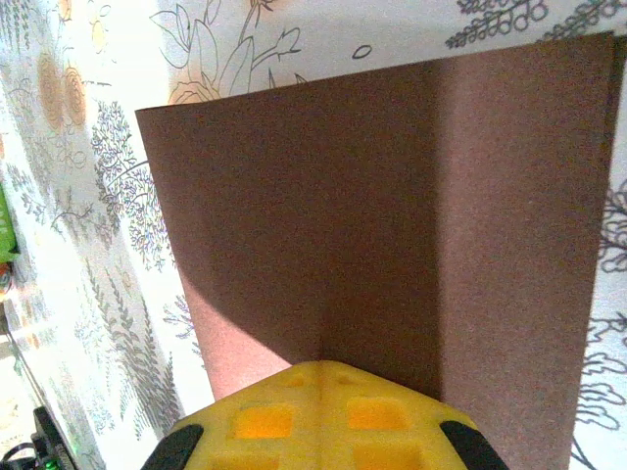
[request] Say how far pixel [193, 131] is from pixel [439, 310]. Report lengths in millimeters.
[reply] That's roughly 82 millimeters.
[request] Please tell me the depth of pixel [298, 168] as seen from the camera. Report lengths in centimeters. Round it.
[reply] The depth is 8 centimeters.
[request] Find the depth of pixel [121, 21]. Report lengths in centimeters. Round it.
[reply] The camera is 13 centimeters from pixel [121, 21].
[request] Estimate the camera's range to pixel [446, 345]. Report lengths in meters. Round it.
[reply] The depth is 0.07 meters.
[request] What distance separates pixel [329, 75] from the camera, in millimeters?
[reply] It's 77 millimeters away.
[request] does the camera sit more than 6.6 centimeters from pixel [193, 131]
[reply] Yep.
